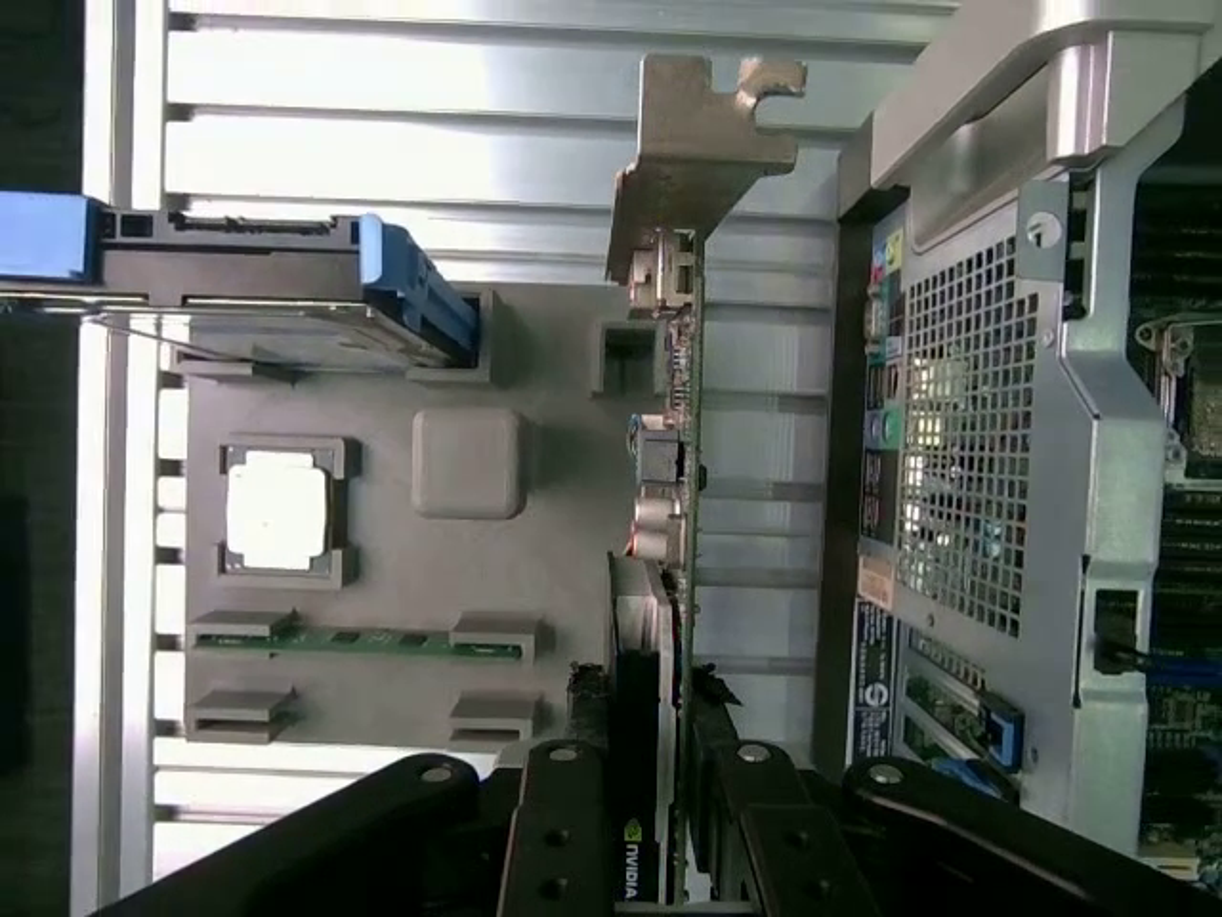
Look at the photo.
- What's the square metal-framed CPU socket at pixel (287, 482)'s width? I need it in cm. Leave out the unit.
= 4.9
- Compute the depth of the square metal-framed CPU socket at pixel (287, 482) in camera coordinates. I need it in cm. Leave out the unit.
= 31.8
